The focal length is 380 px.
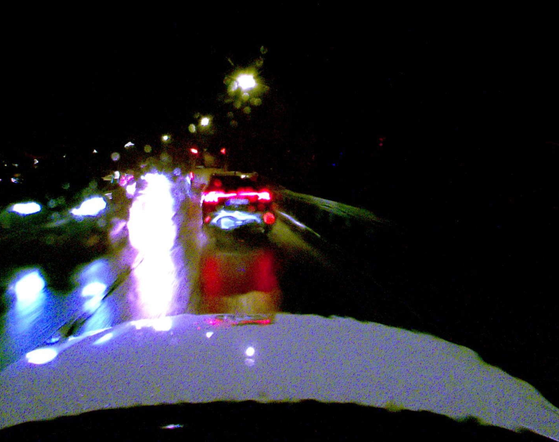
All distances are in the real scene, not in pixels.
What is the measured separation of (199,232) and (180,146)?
2018 inches

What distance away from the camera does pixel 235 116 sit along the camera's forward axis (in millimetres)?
41680

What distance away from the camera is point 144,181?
21.8 m

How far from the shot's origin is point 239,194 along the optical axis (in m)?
8.31

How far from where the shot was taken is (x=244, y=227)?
8.35 metres

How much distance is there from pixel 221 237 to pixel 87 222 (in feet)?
10.4

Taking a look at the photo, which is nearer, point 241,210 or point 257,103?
point 241,210

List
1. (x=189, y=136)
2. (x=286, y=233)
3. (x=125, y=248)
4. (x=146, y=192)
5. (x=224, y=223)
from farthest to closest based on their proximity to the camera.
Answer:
(x=189, y=136), (x=146, y=192), (x=286, y=233), (x=224, y=223), (x=125, y=248)

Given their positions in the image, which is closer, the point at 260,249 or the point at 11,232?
the point at 260,249

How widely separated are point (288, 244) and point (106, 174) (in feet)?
18.2

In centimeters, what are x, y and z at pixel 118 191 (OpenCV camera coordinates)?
(-397, -69, 902)

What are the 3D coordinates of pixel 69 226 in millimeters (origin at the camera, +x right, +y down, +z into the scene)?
(-4769, 144, 8280)

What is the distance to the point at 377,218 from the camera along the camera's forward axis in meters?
7.02

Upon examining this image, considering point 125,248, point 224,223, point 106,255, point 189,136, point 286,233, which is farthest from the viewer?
point 189,136

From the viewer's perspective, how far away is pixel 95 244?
8.33 m

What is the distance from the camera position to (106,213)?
8.73 m

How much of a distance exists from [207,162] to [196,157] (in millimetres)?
730

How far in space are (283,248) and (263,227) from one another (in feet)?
2.78

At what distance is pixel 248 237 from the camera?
8.72 meters

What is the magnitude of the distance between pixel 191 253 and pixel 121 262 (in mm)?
1413

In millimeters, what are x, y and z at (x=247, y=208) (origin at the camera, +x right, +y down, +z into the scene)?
(-701, -278, 8341)

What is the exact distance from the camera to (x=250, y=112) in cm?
3775

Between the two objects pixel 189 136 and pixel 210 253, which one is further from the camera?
pixel 189 136
